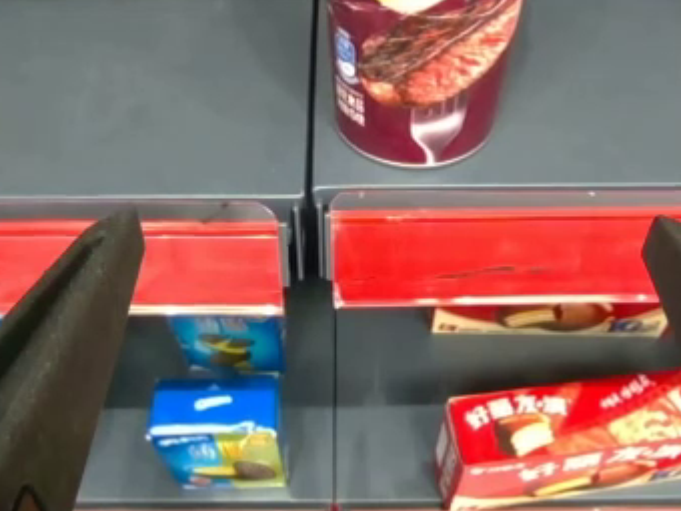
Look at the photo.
How far into the scene is the spot at (513, 357), counting from the camera?

It's roughly 68.2 centimeters from the lens.

What's the straight distance from the spot at (593, 349) over to the spot at (623, 363)?

It's about 3.2 centimeters.

Based on this photo, what's the distance between the spot at (197, 93) and the spot at (603, 131)?

17.4 centimeters

